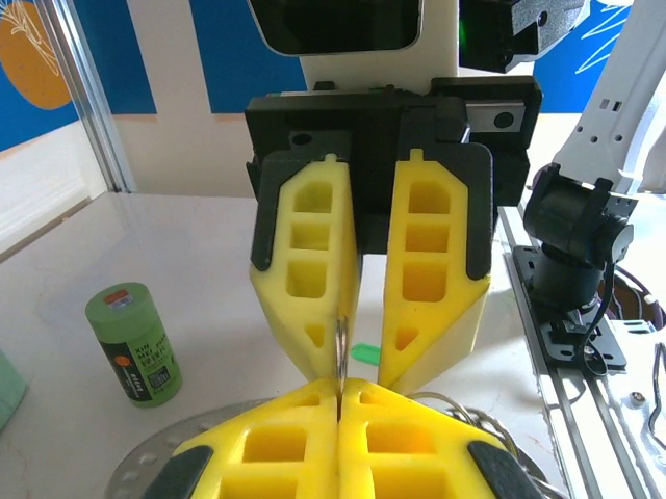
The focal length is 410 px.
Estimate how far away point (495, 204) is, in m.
0.149
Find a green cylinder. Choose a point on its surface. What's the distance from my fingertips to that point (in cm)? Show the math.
Where the fingertips would meet: pixel (340, 401), depth ≈ 9.4 cm
Green cylinder: pixel (121, 314), depth ≈ 31.8 cm
Ahead = object depth − fingertip depth = 31.8 − 9.4 = 22.4 cm
Right of the fingertips ≈ -16.8 cm
Down from the fingertips ≈ 1.6 cm
Distance = √(ahead² + right² + down²) = √(22.4² + (-16.8)² + 1.6²) = 28.0 cm
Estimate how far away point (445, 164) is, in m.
0.112
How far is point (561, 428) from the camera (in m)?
0.329
